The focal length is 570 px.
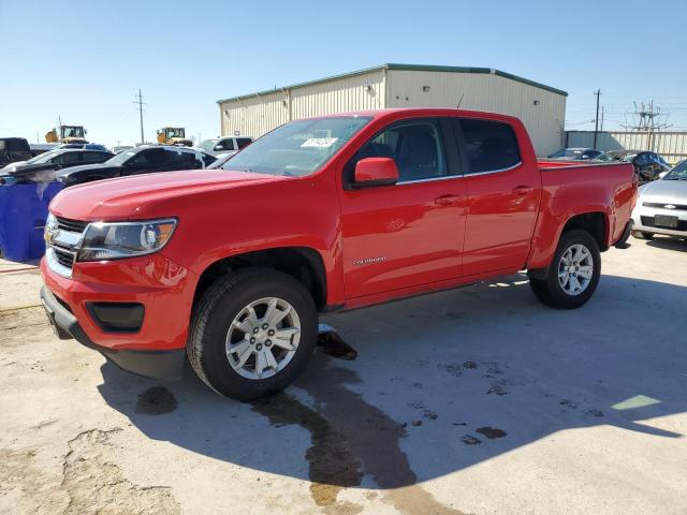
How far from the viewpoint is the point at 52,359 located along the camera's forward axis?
4234 mm

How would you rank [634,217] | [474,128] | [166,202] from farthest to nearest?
[634,217] → [474,128] → [166,202]

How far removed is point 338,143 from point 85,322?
201 centimetres

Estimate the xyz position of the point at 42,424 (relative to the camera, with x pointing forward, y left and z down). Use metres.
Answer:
(3.29, 1.75, 0.97)

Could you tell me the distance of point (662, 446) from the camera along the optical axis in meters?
3.10

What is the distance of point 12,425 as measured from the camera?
3281 mm

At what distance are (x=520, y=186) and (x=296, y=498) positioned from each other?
329 cm

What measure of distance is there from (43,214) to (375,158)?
5965 millimetres

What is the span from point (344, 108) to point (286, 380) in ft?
79.3

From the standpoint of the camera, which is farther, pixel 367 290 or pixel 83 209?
pixel 367 290

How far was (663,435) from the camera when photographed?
3.23 meters

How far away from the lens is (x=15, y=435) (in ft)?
10.4

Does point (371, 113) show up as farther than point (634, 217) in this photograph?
No

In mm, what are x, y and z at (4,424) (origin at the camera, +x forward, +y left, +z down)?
(3291, 1971, 971)

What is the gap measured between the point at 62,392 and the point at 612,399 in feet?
11.8

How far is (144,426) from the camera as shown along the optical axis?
3.29 meters

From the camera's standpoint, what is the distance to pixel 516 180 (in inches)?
191

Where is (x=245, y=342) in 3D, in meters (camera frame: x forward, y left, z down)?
(3.49, 0.61, 0.53)

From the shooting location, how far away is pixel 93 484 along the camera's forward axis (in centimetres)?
273

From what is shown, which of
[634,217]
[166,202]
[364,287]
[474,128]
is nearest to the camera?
[166,202]

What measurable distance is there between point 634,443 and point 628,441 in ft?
0.11

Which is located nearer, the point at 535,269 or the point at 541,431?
the point at 541,431

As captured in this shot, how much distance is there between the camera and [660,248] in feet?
29.8
